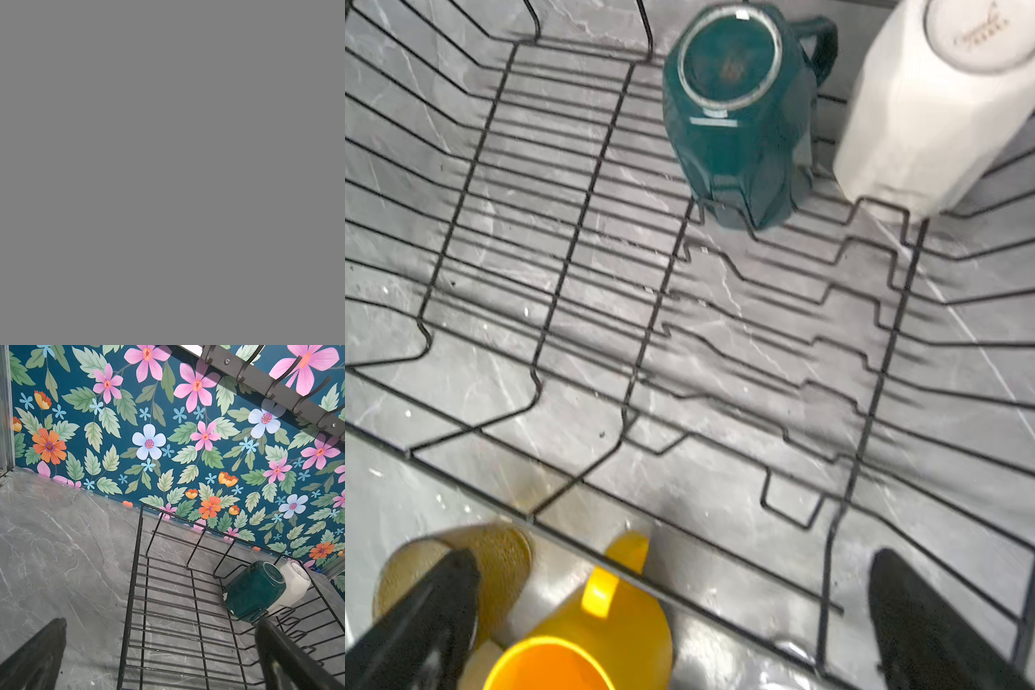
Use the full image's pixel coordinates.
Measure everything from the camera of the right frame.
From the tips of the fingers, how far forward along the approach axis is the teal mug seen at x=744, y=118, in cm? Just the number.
15.7
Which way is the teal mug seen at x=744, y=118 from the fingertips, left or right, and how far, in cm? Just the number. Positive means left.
-3.7
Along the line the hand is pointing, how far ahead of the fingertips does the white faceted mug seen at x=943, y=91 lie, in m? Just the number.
0.145
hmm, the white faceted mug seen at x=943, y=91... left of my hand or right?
right
